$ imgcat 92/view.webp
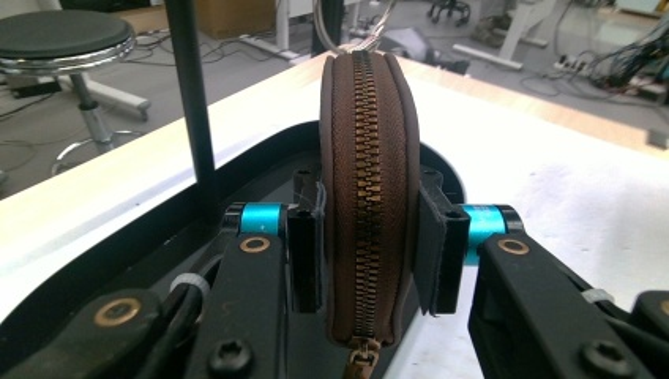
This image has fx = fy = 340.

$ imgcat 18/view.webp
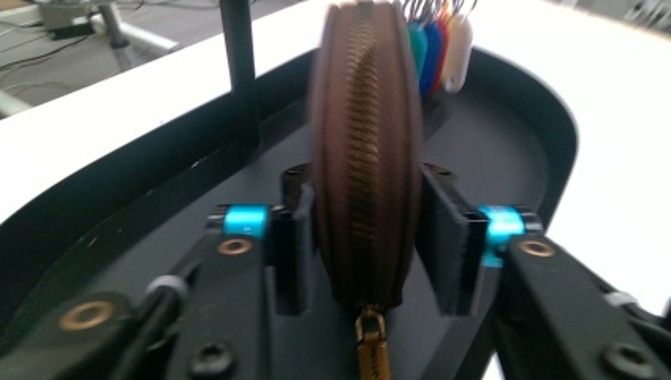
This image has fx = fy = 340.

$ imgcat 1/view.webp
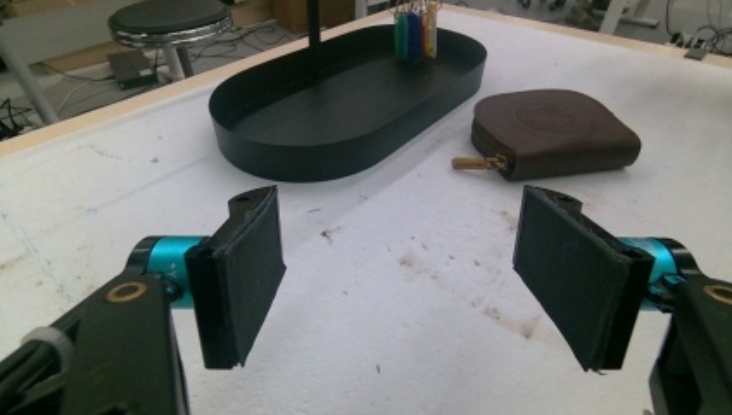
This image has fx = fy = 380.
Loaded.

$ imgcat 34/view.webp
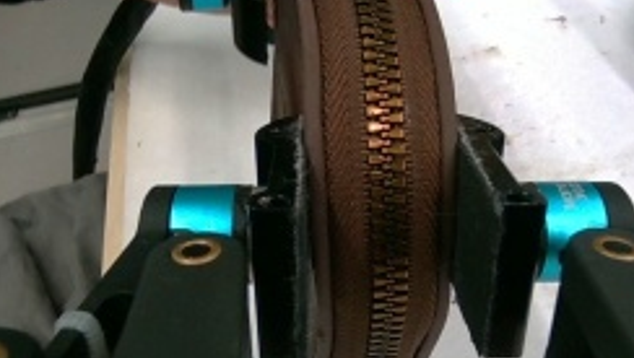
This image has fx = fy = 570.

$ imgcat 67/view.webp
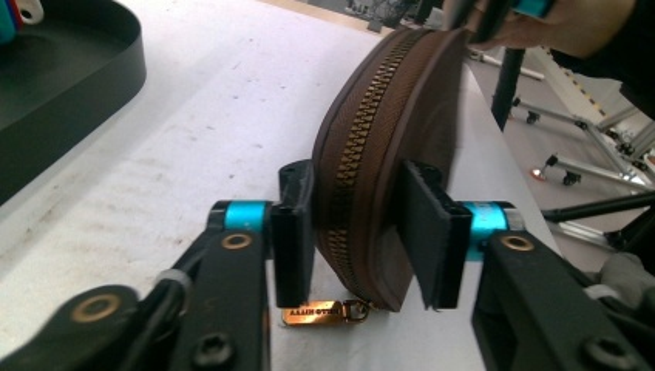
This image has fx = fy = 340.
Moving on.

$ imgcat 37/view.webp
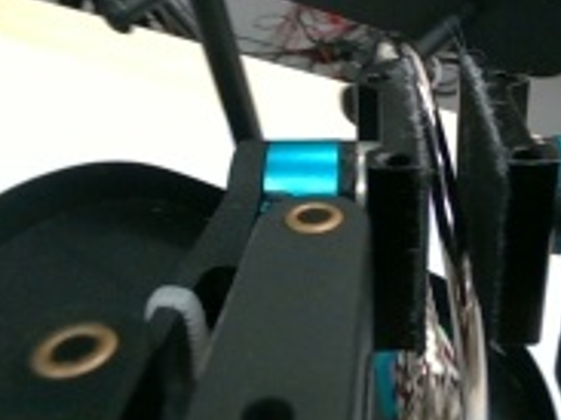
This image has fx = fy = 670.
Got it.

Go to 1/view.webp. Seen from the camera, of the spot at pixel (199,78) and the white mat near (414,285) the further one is the spot at pixel (199,78).
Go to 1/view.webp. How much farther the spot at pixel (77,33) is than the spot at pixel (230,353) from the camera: 1396 millimetres.
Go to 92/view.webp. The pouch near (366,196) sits 90 millimetres from the camera.
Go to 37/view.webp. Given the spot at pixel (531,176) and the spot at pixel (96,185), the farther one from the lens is the spot at pixel (96,185).
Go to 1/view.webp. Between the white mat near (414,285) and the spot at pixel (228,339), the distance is 133 millimetres.
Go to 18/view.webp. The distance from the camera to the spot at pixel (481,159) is 197 millimetres.
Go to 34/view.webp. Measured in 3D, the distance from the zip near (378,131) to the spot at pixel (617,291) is 45 millimetres.
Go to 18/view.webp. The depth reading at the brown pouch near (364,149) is 86 millimetres.
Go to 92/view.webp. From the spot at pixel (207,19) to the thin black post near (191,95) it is 2409 millimetres.
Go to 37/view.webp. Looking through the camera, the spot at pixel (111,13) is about 145 millimetres away.
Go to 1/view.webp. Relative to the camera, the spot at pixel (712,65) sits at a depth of 442 millimetres.
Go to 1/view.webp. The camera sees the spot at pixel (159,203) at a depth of 245 millimetres.
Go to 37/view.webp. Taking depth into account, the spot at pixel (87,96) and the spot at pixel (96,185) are 117 millimetres apart.
